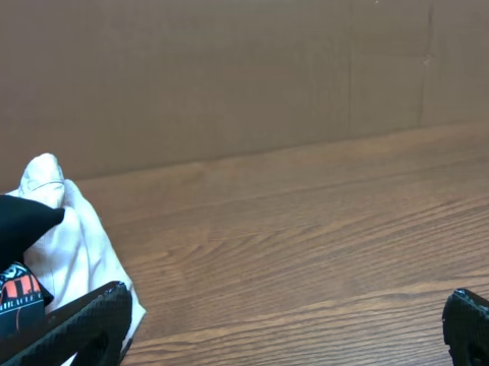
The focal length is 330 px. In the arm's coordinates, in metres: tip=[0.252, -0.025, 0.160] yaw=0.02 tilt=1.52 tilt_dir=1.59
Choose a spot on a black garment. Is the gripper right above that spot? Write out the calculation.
Black garment: pixel (7, 222)
Where the gripper would land: below the picture
Gap right in the picture ≈ -0.208 m
Gap up in the picture ≈ 0.128 m
Picture right, in the arm's axes = (cos(yaw), sin(yaw)) = (cos(0.02), sin(0.02)) = (1.000, 0.020)
Picture up, in the arm's axes = (-sin(yaw), cos(yaw)) = (-0.020, 1.000)
Move = gap right × picture right + gap up × picture up = -0.208 × (1.000, 0.020) + 0.128 × (-0.020, 1.000) = (-0.211, 0.124) m
New position = tip + move = (0.252, -0.025) + (-0.211, 0.124) = (0.041, 0.099) m
Distance to move = √((-0.211)² + 0.124²) = 0.245 m
Lined up (within 0.02 m)? 0.245 ≥ 0.02, so no
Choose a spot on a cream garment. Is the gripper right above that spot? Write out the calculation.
Cream garment: pixel (70, 258)
Where the gripper would land: below the picture
Gap right in the picture ≈ -0.209 m
Gap up in the picture ≈ 0.162 m
Picture right, in the arm's axes = (cos(yaw), sin(yaw)) = (cos(0.02), sin(0.02)) = (1.000, 0.020)
Picture up, in the arm's axes = (-sin(yaw), cos(yaw)) = (-0.020, 1.000)
Move = gap right × picture right + gap up × picture up = -0.209 × (1.000, 0.020) + 0.162 × (-0.020, 1.000) = (-0.212, 0.158) m
New position = tip + move = (0.252, -0.025) + (-0.212, 0.158) = (0.040, 0.133) m
Distance to move = √((-0.212)² + 0.158²) = 0.264 m
Lined up (within 0.02 m)? 0.264 ≥ 0.02, so no
